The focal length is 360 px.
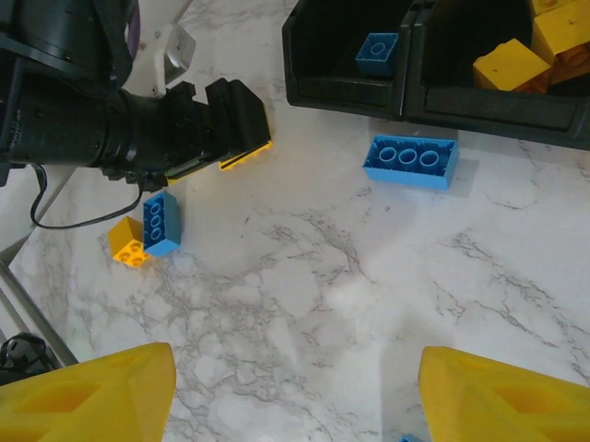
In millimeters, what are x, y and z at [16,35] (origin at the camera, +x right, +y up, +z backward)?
(-136, 92, -176)

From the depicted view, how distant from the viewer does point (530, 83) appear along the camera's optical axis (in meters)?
0.241

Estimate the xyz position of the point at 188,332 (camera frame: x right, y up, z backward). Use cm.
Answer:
(-9.6, -9.8, -32.7)

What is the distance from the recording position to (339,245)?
29.2cm

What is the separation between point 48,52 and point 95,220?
11.24 inches

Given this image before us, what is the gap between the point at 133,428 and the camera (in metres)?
0.072

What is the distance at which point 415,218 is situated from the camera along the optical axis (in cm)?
27.2

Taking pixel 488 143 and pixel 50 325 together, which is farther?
pixel 50 325

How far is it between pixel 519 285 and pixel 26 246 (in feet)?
2.020

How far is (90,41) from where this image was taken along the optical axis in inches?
7.50

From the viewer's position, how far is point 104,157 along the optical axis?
23.8 cm

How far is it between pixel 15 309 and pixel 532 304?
578 mm

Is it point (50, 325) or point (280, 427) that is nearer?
point (280, 427)

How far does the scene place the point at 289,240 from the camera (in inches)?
12.50

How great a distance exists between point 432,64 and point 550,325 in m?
0.192

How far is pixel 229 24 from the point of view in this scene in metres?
0.520

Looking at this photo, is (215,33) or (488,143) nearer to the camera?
(488,143)

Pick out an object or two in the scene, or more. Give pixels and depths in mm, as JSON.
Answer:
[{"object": "long blue lego", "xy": [410, 160], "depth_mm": 281}]
